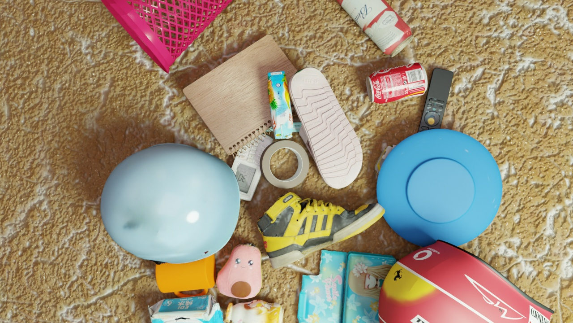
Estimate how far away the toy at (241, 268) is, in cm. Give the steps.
Edges: (241, 244), (241, 299)
Physical span across the view: about 10.7 cm
Span in pixels = 299 - 244 = 55 px
Focal length: about 410 px
Distance = focal length * physical span / span in pixels = 410 * 10.7 / 55 = 79.8 cm
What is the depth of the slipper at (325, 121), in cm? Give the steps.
Edges: (295, 72), (352, 182)
Physical span across the view: about 23.9 cm
Span in pixels = sqrt((352 - 295)^2 + (182 - 72)^2) = 124 px
Distance = focal length * physical span / span in pixels = 410 * 23.9 / 124 = 79.0 cm
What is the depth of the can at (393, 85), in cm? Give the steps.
Edges: (367, 90), (427, 77)
Physical span across the view: about 11.9 cm
Span in pixels = sqrt((427 - 367)^2 + (90 - 77)^2) = 61 px
Distance = focal length * physical span / span in pixels = 410 * 11.9 / 61 = 80.0 cm
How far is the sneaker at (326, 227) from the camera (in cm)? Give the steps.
Edges: (268, 256), (382, 206)
Physical span across the view: about 23.7 cm
Span in pixels = sqrt((382 - 268)^2 + (256 - 206)^2) = 124 px
Distance = focal length * physical span / span in pixels = 410 * 23.7 / 124 = 78.4 cm
